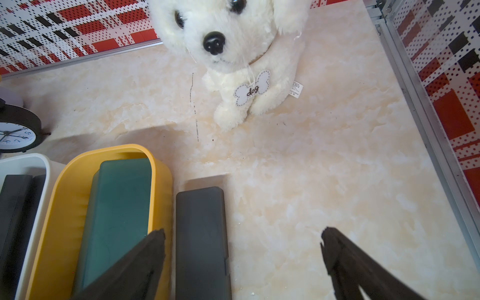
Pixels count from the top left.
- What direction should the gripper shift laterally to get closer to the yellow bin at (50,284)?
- left
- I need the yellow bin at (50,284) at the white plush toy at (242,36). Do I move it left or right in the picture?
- right
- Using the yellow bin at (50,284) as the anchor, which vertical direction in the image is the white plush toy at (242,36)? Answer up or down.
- up
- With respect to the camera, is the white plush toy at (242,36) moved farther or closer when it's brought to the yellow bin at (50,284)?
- farther
